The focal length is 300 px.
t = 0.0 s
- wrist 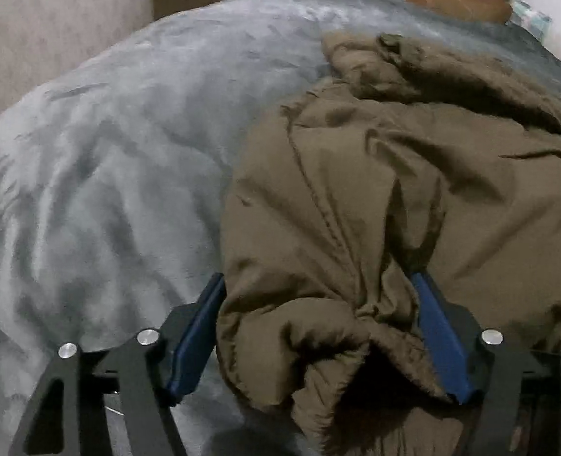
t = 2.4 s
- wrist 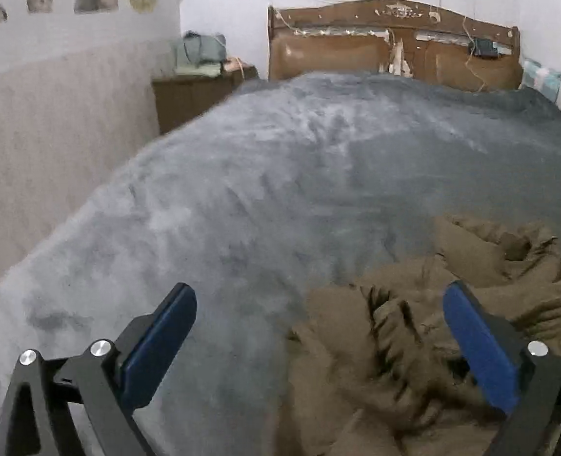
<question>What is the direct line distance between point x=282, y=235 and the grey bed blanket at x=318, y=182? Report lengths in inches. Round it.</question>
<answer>7</answer>
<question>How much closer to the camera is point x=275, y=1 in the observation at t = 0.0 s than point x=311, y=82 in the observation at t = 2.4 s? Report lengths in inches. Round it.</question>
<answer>16</answer>
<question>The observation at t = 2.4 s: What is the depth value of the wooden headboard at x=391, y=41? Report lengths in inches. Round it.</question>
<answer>61</answer>
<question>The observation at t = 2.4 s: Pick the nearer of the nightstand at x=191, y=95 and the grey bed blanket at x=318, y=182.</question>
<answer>grey bed blanket</answer>
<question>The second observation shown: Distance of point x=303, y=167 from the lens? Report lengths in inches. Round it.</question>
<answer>25</answer>
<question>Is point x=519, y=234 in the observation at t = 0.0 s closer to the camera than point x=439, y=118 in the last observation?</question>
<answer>Yes.</answer>
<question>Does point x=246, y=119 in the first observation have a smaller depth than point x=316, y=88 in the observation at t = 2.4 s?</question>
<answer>Yes.</answer>
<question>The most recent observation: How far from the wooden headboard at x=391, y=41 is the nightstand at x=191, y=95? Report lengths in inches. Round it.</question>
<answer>52</answer>
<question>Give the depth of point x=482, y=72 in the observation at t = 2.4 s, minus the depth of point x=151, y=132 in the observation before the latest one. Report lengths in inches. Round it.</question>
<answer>47</answer>
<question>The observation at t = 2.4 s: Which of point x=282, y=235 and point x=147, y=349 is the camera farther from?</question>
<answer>point x=282, y=235</answer>
